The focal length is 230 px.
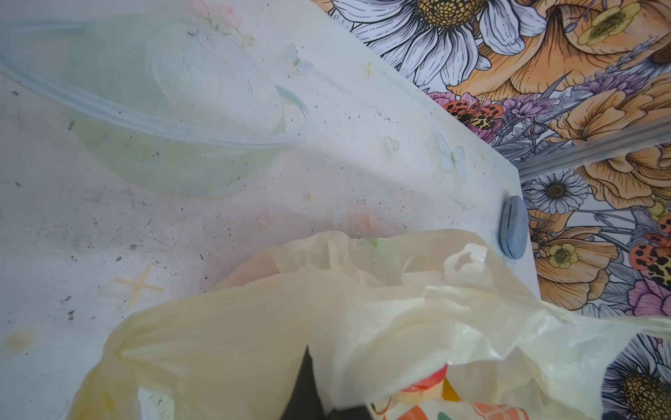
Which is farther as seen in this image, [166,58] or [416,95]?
[416,95]

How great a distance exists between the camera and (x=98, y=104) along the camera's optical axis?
203 mm

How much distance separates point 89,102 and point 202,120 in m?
0.086

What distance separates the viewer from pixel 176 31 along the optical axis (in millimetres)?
255

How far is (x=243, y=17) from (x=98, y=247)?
0.292 metres

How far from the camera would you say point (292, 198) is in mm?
280

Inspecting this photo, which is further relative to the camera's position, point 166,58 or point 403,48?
point 403,48

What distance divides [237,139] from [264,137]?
32 mm

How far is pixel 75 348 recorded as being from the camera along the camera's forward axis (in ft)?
0.535

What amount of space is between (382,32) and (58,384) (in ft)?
1.808

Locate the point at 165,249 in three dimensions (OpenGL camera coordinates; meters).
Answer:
(-0.140, -0.038, -0.204)

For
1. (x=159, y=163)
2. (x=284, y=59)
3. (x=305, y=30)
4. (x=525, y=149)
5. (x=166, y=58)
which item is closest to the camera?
(x=159, y=163)

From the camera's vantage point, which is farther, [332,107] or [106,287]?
[332,107]

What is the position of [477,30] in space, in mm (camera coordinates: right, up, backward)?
(255, 272, -398)

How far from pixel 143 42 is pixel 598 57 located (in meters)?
0.695

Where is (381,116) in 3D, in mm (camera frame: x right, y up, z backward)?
(94, 139, -409)

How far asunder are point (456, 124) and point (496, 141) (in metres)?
0.182

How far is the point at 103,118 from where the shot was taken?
0.202 meters

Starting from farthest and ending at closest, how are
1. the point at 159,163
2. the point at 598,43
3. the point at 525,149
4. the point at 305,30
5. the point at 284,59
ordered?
1. the point at 525,149
2. the point at 598,43
3. the point at 305,30
4. the point at 284,59
5. the point at 159,163

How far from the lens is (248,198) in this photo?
252 mm

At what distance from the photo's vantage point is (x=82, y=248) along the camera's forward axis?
17.7cm

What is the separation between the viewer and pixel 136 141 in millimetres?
211

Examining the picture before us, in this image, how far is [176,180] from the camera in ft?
0.724
